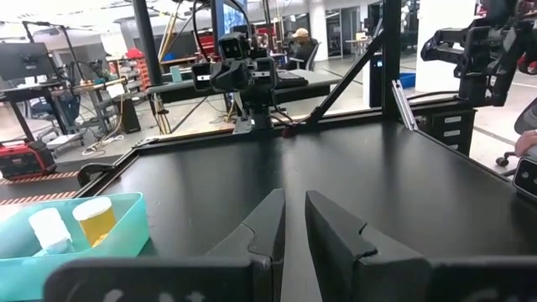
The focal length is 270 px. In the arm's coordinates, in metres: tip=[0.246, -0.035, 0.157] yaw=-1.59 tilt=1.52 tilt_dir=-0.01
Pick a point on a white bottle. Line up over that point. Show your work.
White bottle: at (50, 228)
Where the gripper would land: below the image
Gap right in the image ≈ -0.335 m
Gap up in the image ≈ 0.206 m
Image right, in the arm's axes = (cos(yaw), sin(yaw)) = (cos(-1.59), sin(-1.59)) = (-0.019, -1.000)
Image up, in the arm's axes = (-sin(yaw), cos(yaw)) = (1.000, -0.019)
Move = gap right × image right + gap up × image up = -0.335 × (-0.019, -1.000) + 0.206 × (1.000, -0.019) = (0.212, 0.331) m
Goal = tip + move = (0.246, -0.035) + (0.212, 0.331) = (0.458, 0.296) m
Distance to move = √(0.212² + 0.331²) = 0.393 m
Lined up already (within 0.02 m)? 0.393 ≥ 0.02, so no
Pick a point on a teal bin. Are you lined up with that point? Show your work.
Teal bin: at (127, 235)
Where the gripper would land: below the image
Gap right in the image ≈ -0.211 m
Gap up in the image ≈ 0.178 m
Image right, in the arm's axes = (cos(yaw), sin(yaw)) = (cos(-1.59), sin(-1.59)) = (-0.019, -1.000)
Image up, in the arm's axes = (-sin(yaw), cos(yaw)) = (1.000, -0.019)
Move = gap right × image right + gap up × image up = -0.211 × (-0.019, -1.000) + 0.178 × (1.000, -0.019) = (0.182, 0.208) m
Goal = tip + move = (0.246, -0.035) + (0.182, 0.208) = (0.428, 0.173) m
Distance to move = √(0.182² + 0.208²) = 0.276 m
Lined up (within 0.02 m)? 0.276 ≥ 0.02, so no
